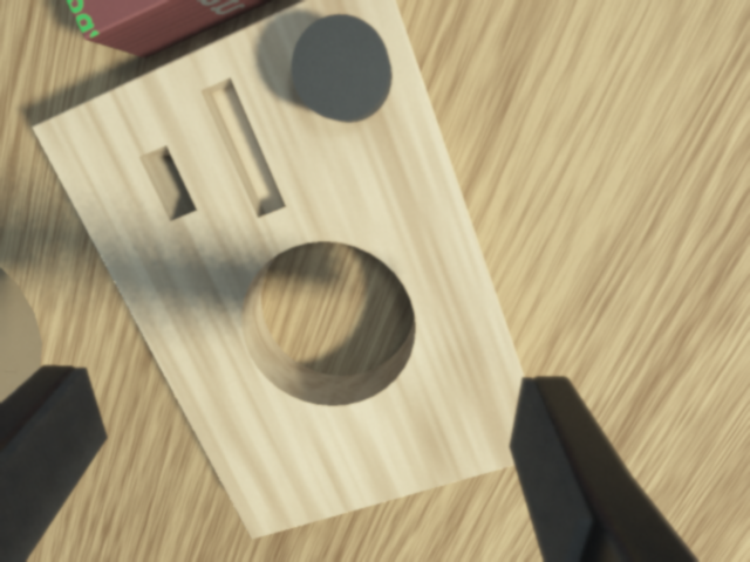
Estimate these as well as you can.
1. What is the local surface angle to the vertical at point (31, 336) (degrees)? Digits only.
0
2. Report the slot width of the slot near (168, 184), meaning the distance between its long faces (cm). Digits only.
0.8
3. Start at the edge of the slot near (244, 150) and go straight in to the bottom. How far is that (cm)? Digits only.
0.8
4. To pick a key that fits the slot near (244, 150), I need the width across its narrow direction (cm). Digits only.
0.8
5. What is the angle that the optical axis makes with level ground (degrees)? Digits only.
74
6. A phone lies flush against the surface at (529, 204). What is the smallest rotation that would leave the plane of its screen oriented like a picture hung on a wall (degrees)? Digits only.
90
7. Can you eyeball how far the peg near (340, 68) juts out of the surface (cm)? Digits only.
1.4
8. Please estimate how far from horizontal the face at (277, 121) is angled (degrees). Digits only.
0
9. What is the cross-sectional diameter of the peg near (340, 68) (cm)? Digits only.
2.1
